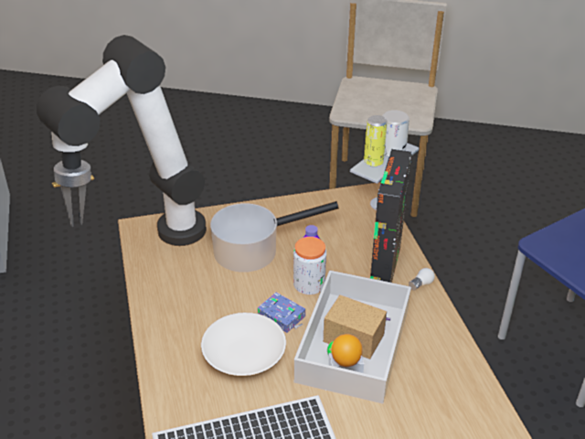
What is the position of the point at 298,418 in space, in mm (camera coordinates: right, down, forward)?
(12, 414, 1645)

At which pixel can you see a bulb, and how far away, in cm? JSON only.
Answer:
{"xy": [421, 279], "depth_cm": 196.4}

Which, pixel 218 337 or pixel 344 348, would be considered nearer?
pixel 344 348

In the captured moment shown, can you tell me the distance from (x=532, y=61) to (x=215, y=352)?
2.82 metres

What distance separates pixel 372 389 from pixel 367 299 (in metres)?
0.30

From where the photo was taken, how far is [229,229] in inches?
83.97

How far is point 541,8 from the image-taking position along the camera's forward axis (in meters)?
3.82

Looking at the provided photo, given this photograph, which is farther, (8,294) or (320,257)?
(8,294)

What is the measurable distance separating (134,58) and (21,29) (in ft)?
10.22

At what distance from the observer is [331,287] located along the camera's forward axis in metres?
1.95

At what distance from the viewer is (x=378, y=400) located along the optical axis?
169.4 cm

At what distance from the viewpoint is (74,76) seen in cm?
462.0

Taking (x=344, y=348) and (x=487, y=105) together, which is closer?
(x=344, y=348)

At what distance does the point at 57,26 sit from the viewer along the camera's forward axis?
443.9cm

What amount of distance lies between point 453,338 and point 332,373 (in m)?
0.34

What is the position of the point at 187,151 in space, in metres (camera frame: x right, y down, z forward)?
(-0.531, -0.346, 4.009)

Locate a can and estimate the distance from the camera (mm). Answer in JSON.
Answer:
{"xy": [396, 131], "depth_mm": 2107}

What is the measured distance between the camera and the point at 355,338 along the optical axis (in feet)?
5.55

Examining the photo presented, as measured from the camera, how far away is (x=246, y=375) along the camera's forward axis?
171.4cm
